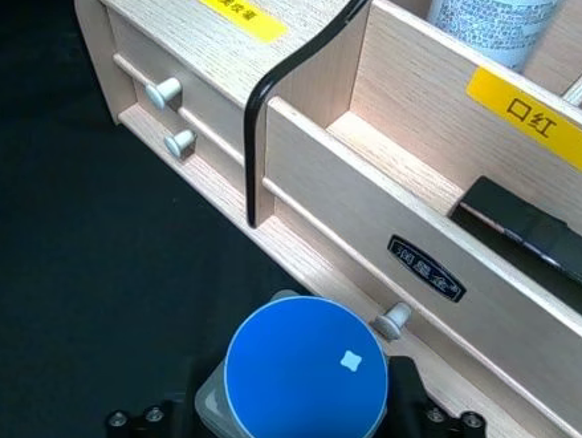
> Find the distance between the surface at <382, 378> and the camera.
15.5 centimeters
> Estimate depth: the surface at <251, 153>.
20.9 centimeters
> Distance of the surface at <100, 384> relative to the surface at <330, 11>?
19.0 centimeters
